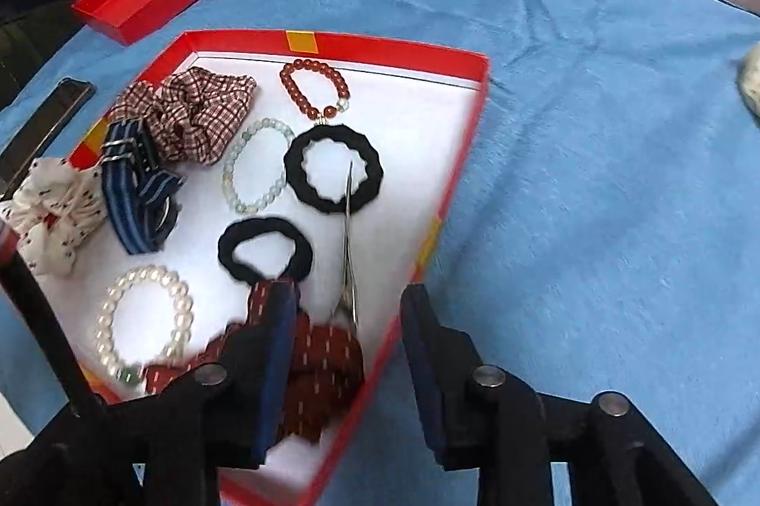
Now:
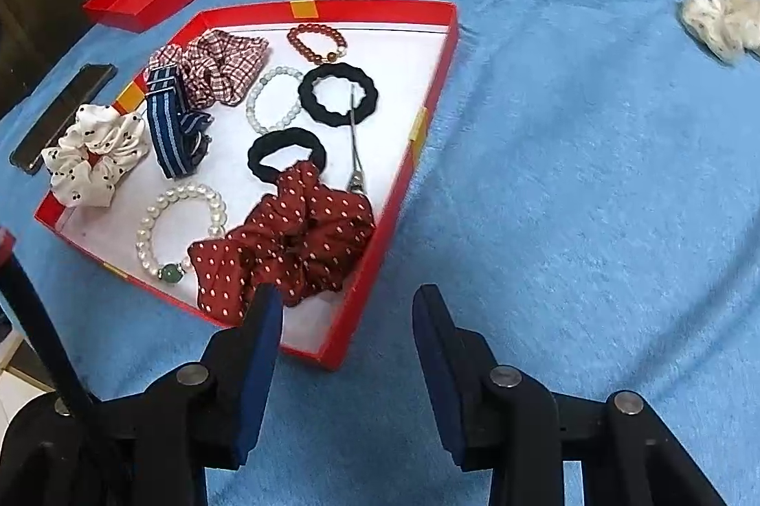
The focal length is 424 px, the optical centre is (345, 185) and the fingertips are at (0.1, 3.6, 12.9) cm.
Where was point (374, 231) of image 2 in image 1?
[363, 380]
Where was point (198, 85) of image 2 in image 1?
[168, 138]
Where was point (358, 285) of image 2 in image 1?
[338, 439]
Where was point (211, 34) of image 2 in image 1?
[188, 73]
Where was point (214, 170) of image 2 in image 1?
[181, 252]
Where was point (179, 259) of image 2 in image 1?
[139, 359]
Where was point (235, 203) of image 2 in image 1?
[202, 302]
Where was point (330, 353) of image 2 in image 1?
out of view
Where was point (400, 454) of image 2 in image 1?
out of view
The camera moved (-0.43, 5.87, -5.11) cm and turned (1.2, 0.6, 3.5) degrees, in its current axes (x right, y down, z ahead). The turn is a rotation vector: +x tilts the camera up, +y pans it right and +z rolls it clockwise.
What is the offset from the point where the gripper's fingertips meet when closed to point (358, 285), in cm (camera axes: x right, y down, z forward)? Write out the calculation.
Same point in image 1: (338, 439)
Lens distortion: too large to triangulate
Depth by eye ≈ 19.4 cm
Right of the camera = (x - centre x) × depth / focal length = (358 - 345) × 19.4 / 424 = 0.6 cm
Down from the camera = (y - centre y) × depth / focal length = (285 - 185) × 19.4 / 424 = 4.6 cm
Offset = (right, down, depth) - fingertips = (0.6, 4.6, 19.4) - (0.1, 3.6, 12.9) = (0.5, 1.0, 6.5) cm
Between the fingers? no
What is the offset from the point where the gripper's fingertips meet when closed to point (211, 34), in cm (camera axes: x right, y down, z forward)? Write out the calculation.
Same point in image 1: (188, 73)
Lens distortion: too large to triangulate
Depth by eye ≈ 31.3 cm
Right of the camera ≈ -10.8 cm
Down from the camera ≈ -12.1 cm
Offset = (right, down, depth) - fingertips = (-10.8, -12.1, 31.3) - (0.1, 3.6, 12.9) = (-10.9, -15.7, 18.4) cm
Between the fingers? no
